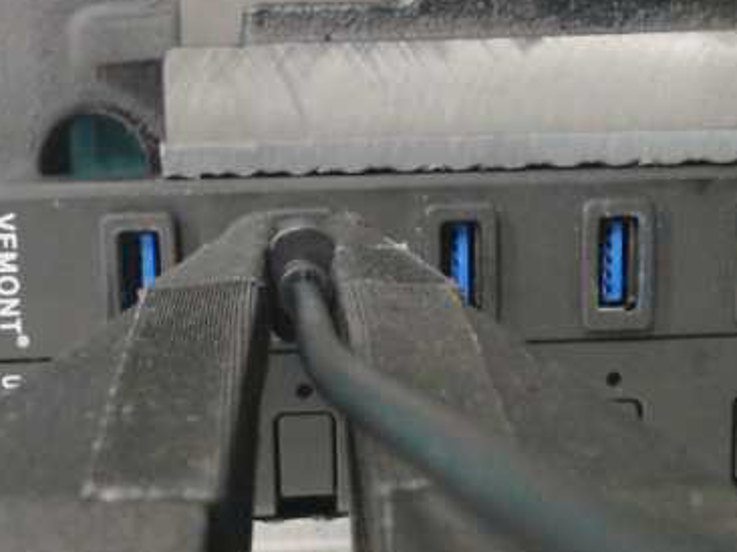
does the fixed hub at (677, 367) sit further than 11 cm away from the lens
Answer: yes
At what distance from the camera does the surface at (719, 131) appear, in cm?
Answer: about 17.4 cm
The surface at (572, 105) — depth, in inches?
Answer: about 6.8 in
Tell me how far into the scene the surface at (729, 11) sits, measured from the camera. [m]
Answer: about 0.176 m
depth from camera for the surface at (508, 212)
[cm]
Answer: about 17.2 cm
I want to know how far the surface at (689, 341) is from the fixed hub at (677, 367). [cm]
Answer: about 0.4 cm
